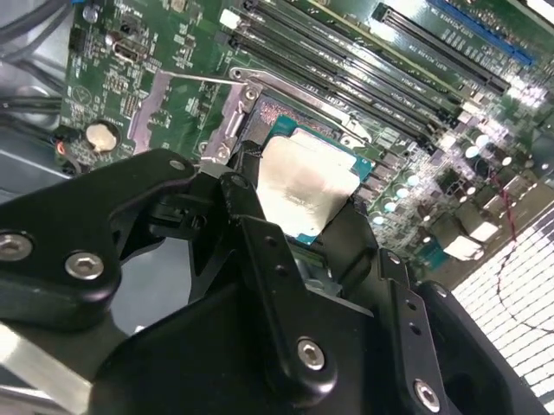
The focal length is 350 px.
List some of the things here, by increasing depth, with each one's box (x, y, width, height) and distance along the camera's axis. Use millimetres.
blue expansion slot: [427, 0, 108, 66]; 184 mm
black memory slot: [373, 3, 137, 92]; 194 mm
black memory slot: [235, 35, 187, 106]; 204 mm
black memory slot: [254, 2, 199, 117]; 211 mm
green computer motherboard: [61, 0, 493, 267]; 212 mm
black memory slot: [250, 22, 179, 110]; 216 mm
black cable: [11, 60, 54, 34]; 229 mm
black cable: [0, 96, 62, 11]; 232 mm
black cable: [0, 106, 61, 9]; 234 mm
thin red wire: [490, 173, 64, 161]; 237 mm
black cable: [62, 146, 21, 30]; 244 mm
black cable: [0, 113, 55, 34]; 251 mm

